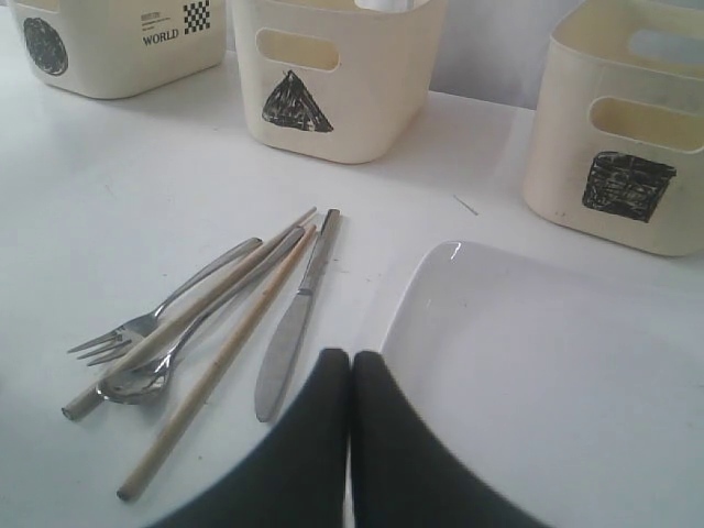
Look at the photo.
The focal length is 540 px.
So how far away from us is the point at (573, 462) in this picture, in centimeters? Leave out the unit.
29.6

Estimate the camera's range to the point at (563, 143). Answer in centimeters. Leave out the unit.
44.6

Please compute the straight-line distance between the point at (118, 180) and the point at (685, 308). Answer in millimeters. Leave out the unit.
501

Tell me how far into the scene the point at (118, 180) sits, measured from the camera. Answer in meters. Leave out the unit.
0.530

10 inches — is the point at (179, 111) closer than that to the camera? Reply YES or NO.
NO

